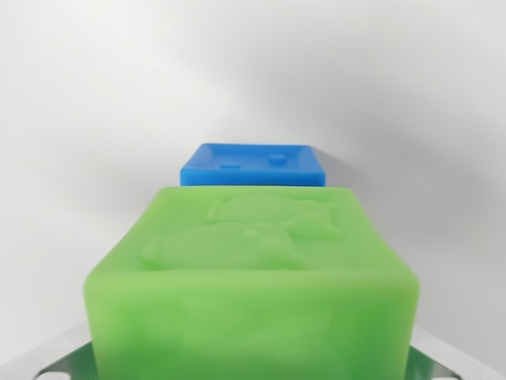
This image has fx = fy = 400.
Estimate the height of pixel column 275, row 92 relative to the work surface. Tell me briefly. Pixel column 275, row 92 is 0.0 cm above the work surface.
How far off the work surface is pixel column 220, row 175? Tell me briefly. Pixel column 220, row 175 is 4.8 cm above the work surface.
